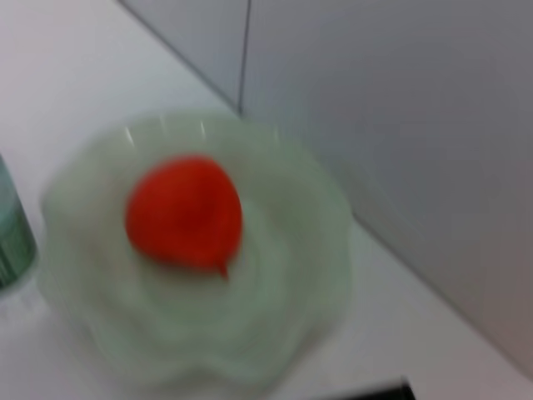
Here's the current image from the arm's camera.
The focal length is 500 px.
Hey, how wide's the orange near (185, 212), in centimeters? The orange near (185, 212): about 8.4cm.
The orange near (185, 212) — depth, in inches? I'd say 13.8in.
